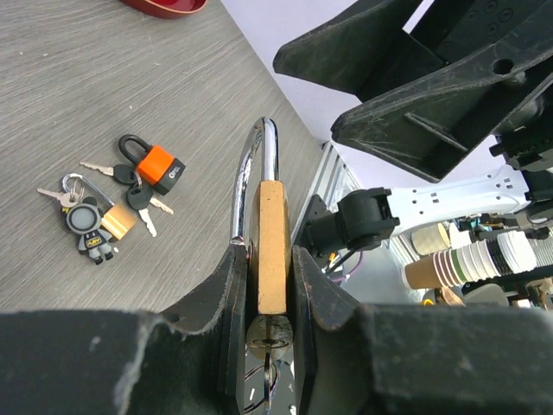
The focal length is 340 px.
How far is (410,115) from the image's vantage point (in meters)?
0.160

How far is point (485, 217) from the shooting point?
133.1 centimetres

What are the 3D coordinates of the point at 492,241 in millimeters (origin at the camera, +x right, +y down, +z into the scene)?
(482, 73, 754)

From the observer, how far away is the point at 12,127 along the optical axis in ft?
0.937

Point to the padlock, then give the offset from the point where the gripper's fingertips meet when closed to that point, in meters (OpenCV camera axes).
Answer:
[272,225], offset (0.002, -0.013, -0.035)

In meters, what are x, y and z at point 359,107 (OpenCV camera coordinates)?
(0.037, -0.046, 0.152)

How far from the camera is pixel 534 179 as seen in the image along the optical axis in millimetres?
474

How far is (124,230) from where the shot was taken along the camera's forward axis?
0.318 metres

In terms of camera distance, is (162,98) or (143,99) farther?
(162,98)

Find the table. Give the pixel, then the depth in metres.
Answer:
(103,86), 0.371 metres

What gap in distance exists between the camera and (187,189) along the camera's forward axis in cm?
41.5

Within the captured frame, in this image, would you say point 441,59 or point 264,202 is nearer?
point 264,202

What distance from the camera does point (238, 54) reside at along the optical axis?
0.623 m

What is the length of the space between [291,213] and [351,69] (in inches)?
14.97

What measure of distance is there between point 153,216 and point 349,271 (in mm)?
406

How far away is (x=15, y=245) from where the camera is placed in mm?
258

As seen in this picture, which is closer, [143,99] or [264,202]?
[264,202]

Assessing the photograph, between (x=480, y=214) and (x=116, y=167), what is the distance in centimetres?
140.7

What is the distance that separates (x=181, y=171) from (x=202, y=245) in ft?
0.298
